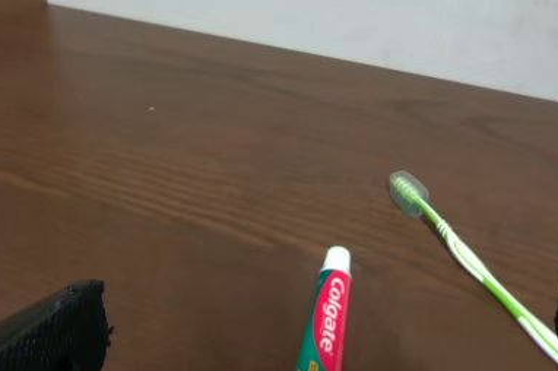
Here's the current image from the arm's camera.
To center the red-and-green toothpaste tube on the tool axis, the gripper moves 0.2 centimeters to the left and 13.8 centimeters down.
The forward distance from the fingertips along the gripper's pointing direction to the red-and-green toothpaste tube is 9.7 centimeters.
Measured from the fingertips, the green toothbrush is 28.0 centimeters away.
